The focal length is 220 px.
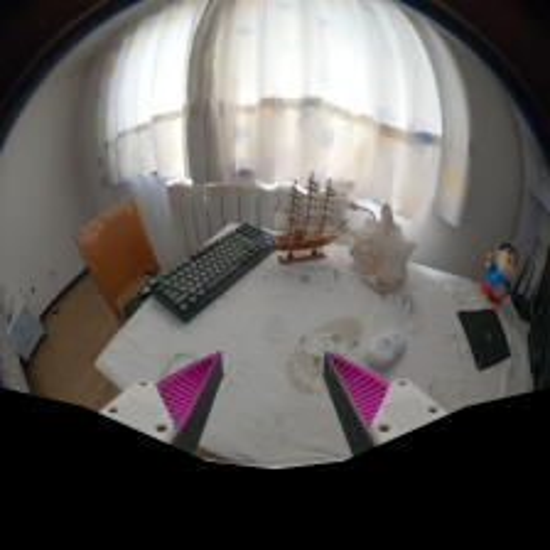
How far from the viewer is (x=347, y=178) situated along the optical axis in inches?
28.90

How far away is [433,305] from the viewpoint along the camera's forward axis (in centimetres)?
45.3

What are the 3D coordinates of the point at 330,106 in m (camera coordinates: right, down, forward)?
(0.190, -0.577, 0.551)

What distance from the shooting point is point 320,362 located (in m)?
0.349

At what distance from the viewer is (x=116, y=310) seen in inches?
29.43

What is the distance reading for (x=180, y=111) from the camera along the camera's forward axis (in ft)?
2.078

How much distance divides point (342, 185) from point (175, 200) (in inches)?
30.85

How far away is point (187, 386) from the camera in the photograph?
9.9 centimetres

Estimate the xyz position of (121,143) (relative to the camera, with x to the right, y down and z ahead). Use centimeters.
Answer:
(-83.7, -71.1, 75.5)

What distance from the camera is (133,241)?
78.6 centimetres

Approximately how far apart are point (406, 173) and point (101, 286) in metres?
1.205

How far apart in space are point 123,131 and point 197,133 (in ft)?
1.919

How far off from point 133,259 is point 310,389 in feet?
2.903

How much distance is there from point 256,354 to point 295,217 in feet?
1.048

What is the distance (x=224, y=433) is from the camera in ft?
0.794

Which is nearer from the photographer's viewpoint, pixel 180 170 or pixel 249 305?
pixel 249 305

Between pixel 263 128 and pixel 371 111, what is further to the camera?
pixel 263 128

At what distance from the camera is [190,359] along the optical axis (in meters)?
0.335

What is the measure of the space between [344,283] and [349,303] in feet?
0.223

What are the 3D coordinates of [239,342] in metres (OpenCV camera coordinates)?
(-0.065, 0.125, 0.376)

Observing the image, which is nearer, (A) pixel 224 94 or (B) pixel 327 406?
(B) pixel 327 406

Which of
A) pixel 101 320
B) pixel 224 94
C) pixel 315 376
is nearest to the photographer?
pixel 315 376

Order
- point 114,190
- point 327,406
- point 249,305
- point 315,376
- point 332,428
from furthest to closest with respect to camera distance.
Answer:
point 114,190
point 249,305
point 315,376
point 327,406
point 332,428
